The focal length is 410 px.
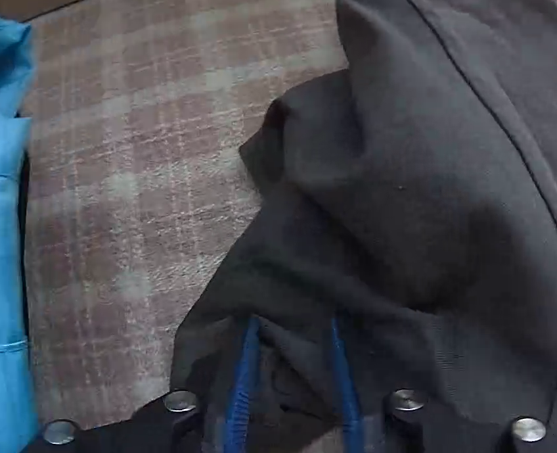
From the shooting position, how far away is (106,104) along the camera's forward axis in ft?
0.492

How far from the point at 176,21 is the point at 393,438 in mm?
177

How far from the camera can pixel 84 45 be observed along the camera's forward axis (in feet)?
0.532

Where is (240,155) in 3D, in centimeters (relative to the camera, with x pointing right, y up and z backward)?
(-1.4, 2.5, -14.1)

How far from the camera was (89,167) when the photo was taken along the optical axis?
14.2 cm

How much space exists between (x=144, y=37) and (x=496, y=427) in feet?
0.615

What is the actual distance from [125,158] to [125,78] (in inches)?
1.54

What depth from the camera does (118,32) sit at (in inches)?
6.40

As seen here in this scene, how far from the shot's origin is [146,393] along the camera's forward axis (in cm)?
11.8

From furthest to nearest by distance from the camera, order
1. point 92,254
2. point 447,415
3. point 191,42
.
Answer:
point 191,42 > point 92,254 > point 447,415

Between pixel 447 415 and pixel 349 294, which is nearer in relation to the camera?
pixel 447 415

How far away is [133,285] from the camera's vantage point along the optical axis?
128mm

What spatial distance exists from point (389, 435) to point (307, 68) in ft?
0.438

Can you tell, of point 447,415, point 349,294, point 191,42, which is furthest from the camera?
point 191,42

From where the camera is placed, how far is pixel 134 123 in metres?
0.146

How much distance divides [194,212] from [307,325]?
54mm

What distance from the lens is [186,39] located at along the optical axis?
0.159 metres

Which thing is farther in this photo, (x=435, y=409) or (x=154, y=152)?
(x=154, y=152)

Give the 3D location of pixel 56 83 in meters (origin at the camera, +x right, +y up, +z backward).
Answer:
(-0.102, 0.064, -0.156)

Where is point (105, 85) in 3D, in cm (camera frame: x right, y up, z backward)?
(-7.4, 5.9, -15.3)

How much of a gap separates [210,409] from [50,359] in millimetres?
84

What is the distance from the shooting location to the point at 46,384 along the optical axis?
0.393 feet

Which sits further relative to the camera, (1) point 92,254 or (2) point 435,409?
(1) point 92,254
